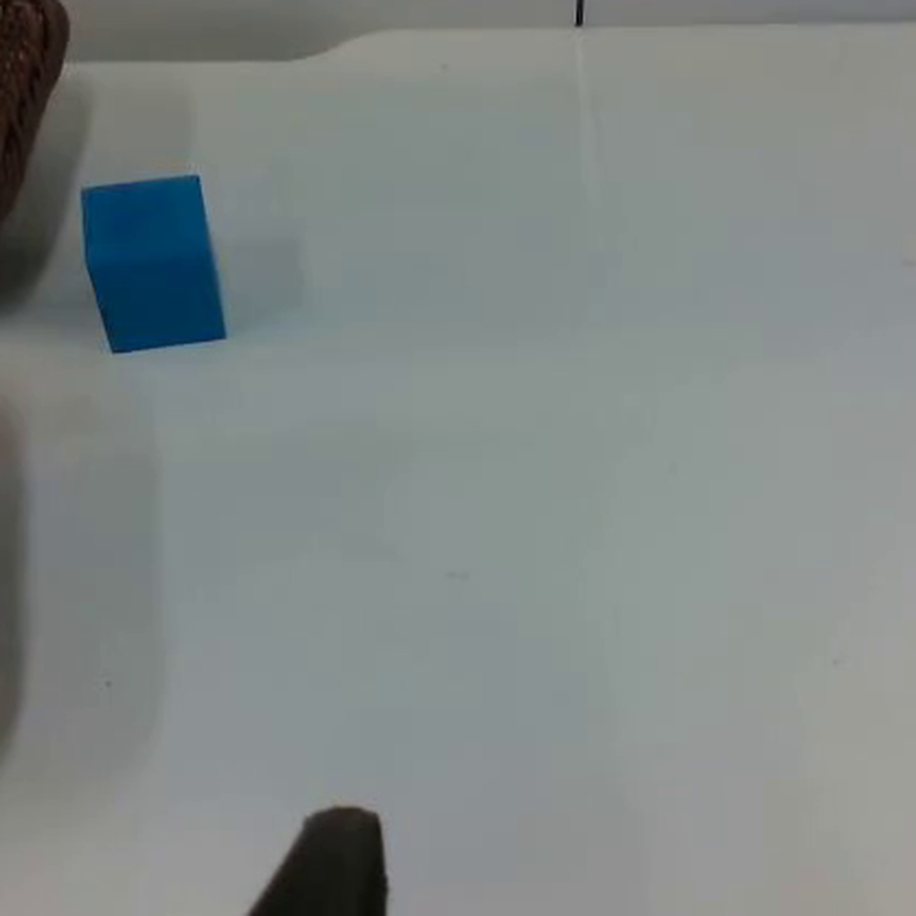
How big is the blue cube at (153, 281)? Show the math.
True size ≈ 6.8 cm
Edge pixels: (139, 180), (162, 347)
Size in the image = √((162 - 139)² + (347 - 180)²) = 169 px
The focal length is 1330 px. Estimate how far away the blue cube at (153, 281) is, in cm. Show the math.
Distance = focal length · true size / size in the image = 1330 · 6.8 / 169 = 53.5 cm
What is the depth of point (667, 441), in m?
0.53
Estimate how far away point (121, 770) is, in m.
0.44
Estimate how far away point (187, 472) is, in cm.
52.0
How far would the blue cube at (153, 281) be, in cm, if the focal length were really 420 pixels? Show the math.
Distance = focal length · true size / size in the image = 420 · 6.8 / 169 = 16.9 cm
